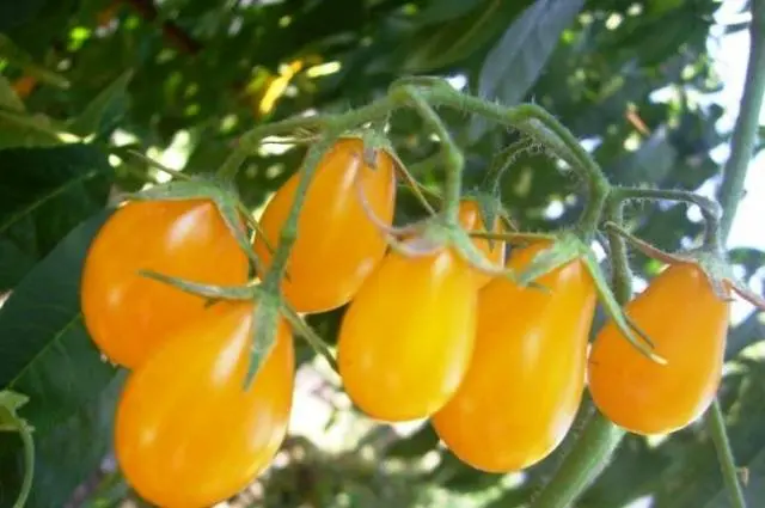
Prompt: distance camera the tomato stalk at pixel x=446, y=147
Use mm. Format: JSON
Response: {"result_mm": 348}

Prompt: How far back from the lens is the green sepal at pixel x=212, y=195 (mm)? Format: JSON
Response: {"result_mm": 371}

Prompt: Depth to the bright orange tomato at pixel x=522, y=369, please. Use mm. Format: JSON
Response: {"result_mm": 355}

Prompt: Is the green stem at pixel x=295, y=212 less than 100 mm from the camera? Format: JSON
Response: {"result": false}

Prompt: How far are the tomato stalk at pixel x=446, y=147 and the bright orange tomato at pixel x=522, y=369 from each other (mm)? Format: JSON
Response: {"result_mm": 46}

